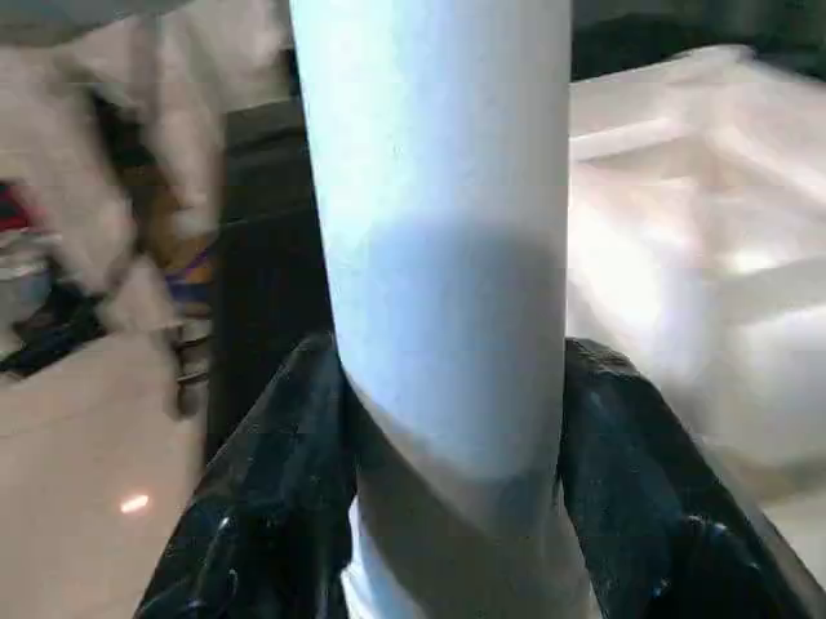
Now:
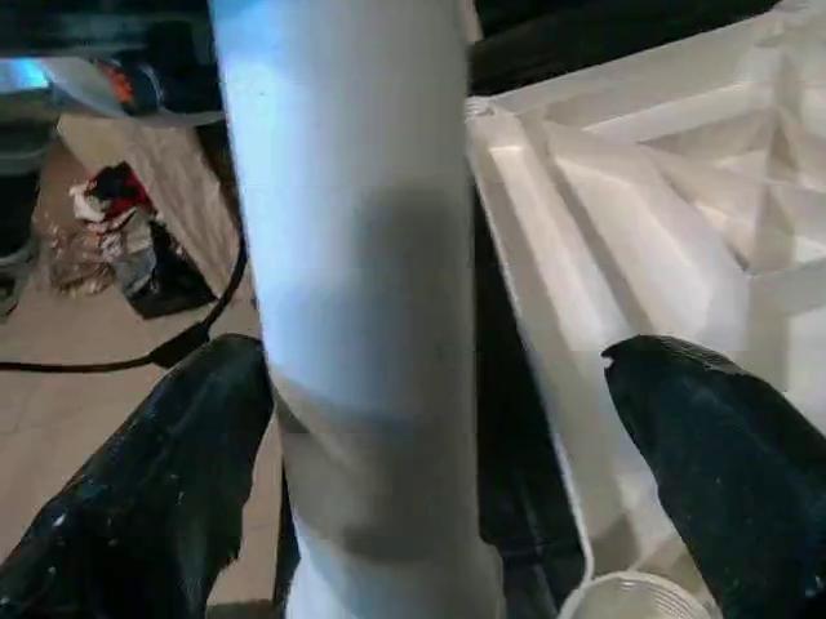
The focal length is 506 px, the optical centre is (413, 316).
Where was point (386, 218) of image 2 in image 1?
moved
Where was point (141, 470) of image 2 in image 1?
on the gripper
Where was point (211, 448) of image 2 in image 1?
on the gripper
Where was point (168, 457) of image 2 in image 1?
on the gripper
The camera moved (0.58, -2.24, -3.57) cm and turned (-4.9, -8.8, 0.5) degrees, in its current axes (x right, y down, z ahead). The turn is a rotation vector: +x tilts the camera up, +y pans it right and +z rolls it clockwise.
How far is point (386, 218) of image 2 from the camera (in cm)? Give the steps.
In image 1: it moved, so can't triangulate
Depth ~ 7.4 cm
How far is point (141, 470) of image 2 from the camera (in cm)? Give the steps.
In image 1: it moves with the camera, so can't triangulate
Depth ~ 5.9 cm
